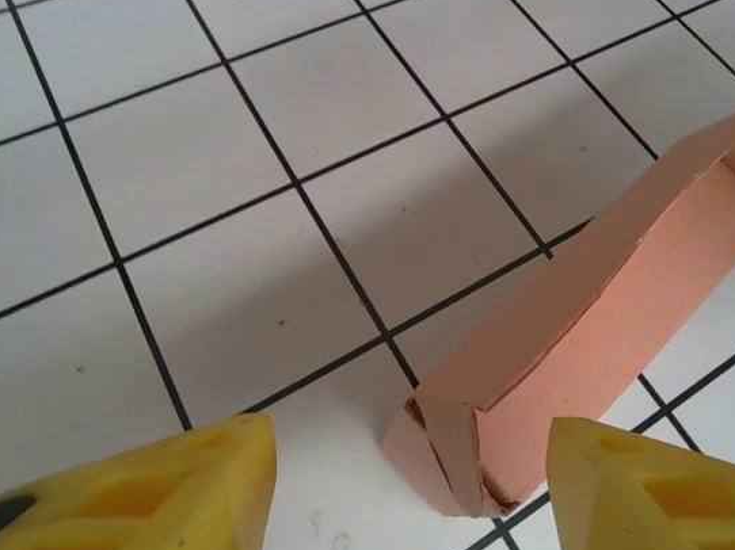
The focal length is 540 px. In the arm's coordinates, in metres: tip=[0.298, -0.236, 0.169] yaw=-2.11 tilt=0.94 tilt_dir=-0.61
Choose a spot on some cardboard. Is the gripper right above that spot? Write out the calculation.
Cardboard: at (705, 203)
Where the gripper would land: (370, 490)
Offset right in the image ≈ 0.108 m
Offset up in the image ≈ 0.087 m
Image right, in the arm's axes = (cos(yaw), sin(yaw)) = (cos(-2.11), sin(-2.11)) = (-0.513, -0.858)
Image up, in the arm's axes = (-sin(yaw), cos(yaw)) = (0.858, -0.513)
Move = offset right × image right + offset up × image up = 0.108 × (-0.513, -0.858) + 0.087 × (0.858, -0.513) = (0.019, -0.137) m
Target = tip + move = (0.298, -0.236) + (0.019, -0.137) = (0.317, -0.373) m
Length of the move = √(0.019² + (-0.137)²) = 0.138 m
Lined up (within 0.02 m)? 0.138 ≥ 0.02, so no
